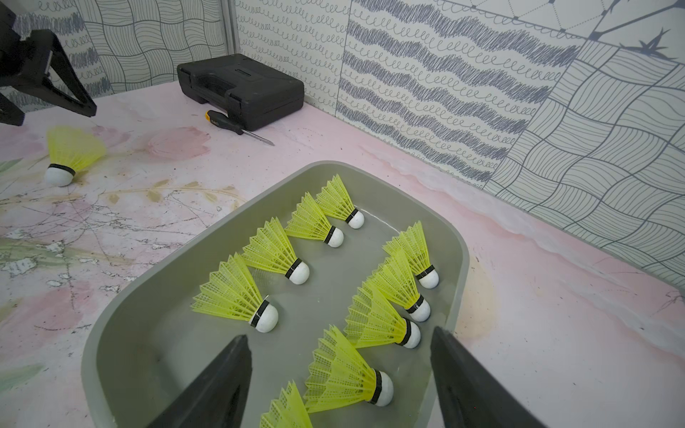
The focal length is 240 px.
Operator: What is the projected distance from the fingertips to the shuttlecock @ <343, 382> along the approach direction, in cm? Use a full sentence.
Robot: Only counting the approach direction, the shuttlecock @ <343, 382> is forward of the fingertip plane by 5.5 cm.
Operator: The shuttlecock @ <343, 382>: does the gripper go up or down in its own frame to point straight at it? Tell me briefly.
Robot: You'd move down.
